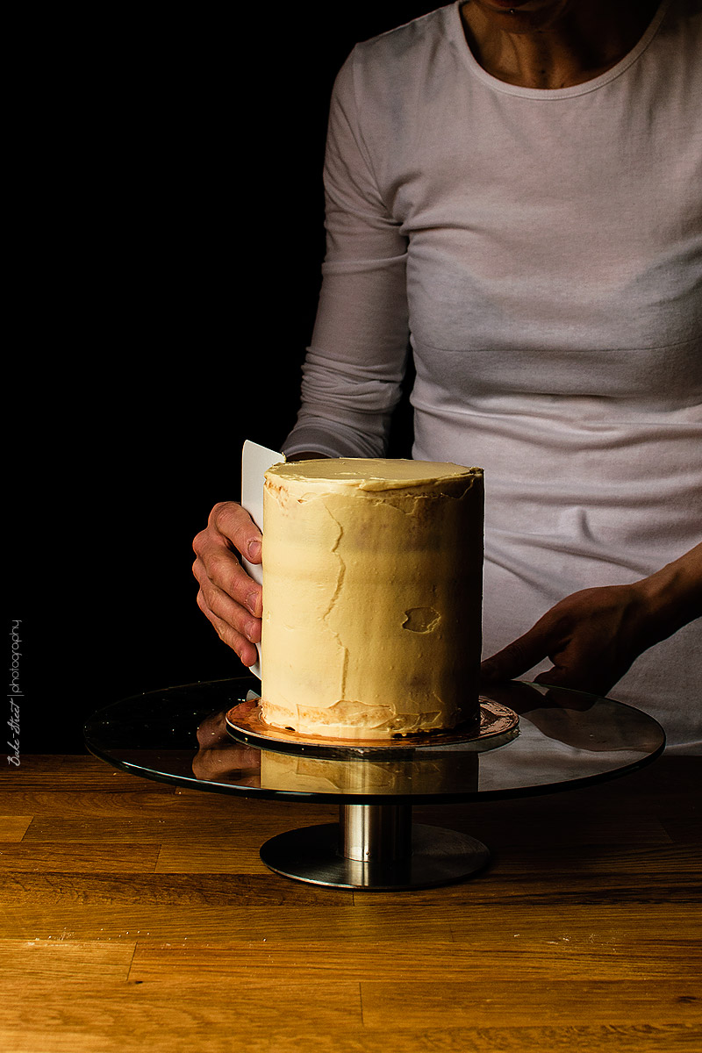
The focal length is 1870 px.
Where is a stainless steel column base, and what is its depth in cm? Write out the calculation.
Pixel: (375, 851)
Edge pixels: (261, 848), (489, 853)
Size in the image = √((489 - 261)² + (853 - 848)²) = 228 px
Real size ≈ 15.1 cm
Distance from the camera = focal length · real size / size in the image = 1870 · 15.1 / 228 = 123.8 cm
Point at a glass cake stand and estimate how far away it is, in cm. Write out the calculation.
Pixel: (375, 773)
Edge pixels: (89, 748), (657, 756)
Size in the image = √((657 - 89)² + (756 - 748)²) = 568 px
Real size ≈ 36.8 cm
Distance from the camera = focal length · real size / size in the image = 1870 · 36.8 / 568 = 121.2 cm
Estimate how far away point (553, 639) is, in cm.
156.8
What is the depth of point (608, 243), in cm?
164.6
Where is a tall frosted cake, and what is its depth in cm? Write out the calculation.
Pixel: (371, 597)
Edge pixels: (363, 738), (378, 460)
Size in the image = √((378 - 363)² + (738 - 460)²) = 278 px
Real size ≈ 17.9 cm
Distance from the camera = focal length · real size / size in the image = 1870 · 17.9 / 278 = 120.4 cm
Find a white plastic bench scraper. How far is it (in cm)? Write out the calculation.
Pixel: (254, 505)
Edge pixels: (254, 675), (256, 443)
Size in the image = √((256 - 254)² + (675 - 443)²) = 232 px
Real size ≈ 17.0 cm
Distance from the camera = focal length · real size / size in the image = 1870 · 17.0 / 232 = 137.0 cm
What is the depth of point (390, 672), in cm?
120.3
